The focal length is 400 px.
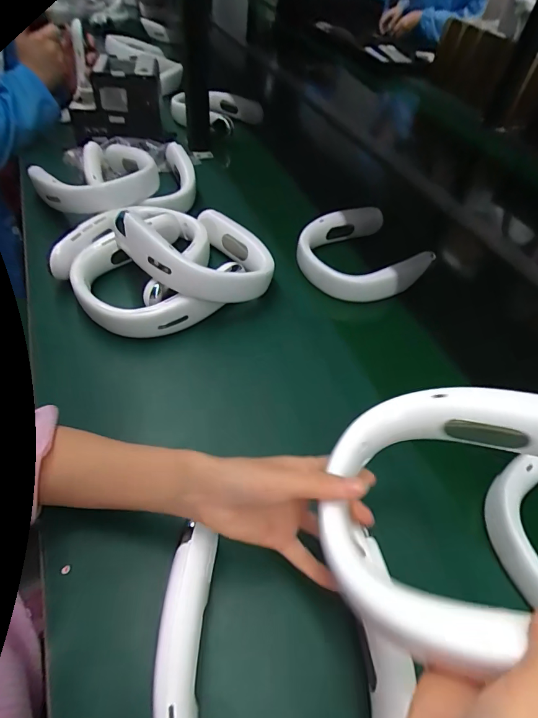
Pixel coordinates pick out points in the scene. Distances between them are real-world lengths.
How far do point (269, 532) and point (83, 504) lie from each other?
16.1 centimetres

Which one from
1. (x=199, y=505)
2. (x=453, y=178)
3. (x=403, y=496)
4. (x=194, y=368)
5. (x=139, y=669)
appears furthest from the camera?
(x=453, y=178)

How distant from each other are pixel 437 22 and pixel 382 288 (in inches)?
74.50

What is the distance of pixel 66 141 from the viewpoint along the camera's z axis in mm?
841

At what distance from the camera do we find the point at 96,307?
50.2 cm

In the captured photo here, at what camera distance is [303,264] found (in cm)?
64.8

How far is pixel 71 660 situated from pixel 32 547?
94 mm

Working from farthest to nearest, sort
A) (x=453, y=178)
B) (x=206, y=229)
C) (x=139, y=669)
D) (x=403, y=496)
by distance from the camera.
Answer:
(x=453, y=178)
(x=206, y=229)
(x=403, y=496)
(x=139, y=669)

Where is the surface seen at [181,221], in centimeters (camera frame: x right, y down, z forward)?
(-14.0, -22.0, 63.7)

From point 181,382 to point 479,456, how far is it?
1.269 ft

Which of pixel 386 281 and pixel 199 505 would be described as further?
pixel 386 281

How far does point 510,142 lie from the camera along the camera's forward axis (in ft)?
3.89

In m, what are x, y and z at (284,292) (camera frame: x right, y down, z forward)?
(0.025, -0.105, 0.628)

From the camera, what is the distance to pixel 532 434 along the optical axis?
28.8 cm

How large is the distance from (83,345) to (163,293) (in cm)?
13.2

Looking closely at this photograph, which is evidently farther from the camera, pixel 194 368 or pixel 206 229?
pixel 206 229

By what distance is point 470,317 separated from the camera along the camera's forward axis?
0.81 meters

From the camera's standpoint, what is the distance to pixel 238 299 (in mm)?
533

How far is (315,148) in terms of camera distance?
3.616ft

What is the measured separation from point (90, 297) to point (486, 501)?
51.1cm

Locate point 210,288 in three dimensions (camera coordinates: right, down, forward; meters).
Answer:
(-0.074, -0.089, 0.502)

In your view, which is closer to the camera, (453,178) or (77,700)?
(77,700)

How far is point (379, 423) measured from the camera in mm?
312
